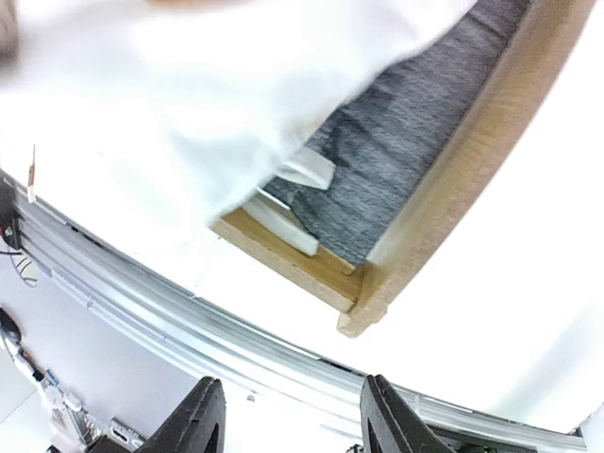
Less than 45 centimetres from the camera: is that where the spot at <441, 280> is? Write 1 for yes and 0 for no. 1
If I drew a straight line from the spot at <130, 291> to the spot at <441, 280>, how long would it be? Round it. 32 centimetres
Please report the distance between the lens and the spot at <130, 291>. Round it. 34 centimetres
